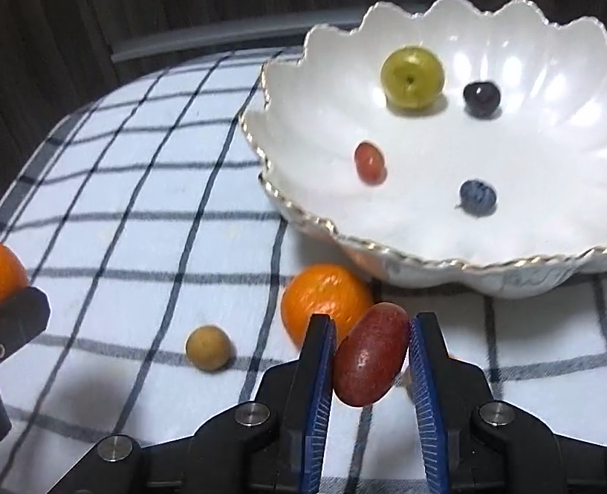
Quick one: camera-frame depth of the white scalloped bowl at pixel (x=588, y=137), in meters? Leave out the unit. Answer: 0.274
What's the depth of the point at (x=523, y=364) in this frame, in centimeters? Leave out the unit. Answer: 19.6
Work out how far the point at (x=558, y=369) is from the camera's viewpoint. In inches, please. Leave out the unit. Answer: 7.4
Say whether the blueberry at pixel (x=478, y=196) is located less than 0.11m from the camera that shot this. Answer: nope
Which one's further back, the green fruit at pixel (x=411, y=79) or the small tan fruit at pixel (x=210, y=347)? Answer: green fruit
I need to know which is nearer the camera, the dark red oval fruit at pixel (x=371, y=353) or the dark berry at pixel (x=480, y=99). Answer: dark red oval fruit
